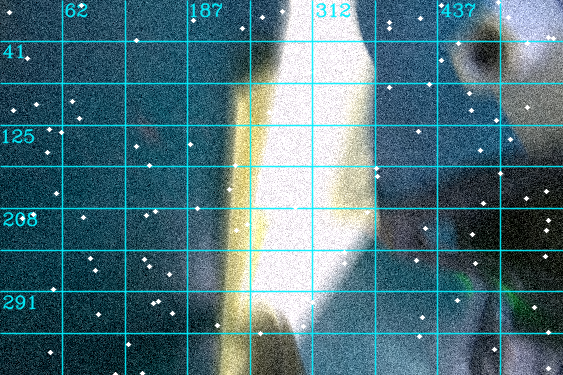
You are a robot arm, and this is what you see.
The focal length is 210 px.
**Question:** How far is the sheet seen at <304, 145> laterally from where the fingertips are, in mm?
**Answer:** right: 14 mm

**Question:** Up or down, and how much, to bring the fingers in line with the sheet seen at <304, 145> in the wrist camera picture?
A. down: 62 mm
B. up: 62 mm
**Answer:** B

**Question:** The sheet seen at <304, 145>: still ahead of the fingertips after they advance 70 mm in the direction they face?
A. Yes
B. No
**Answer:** B

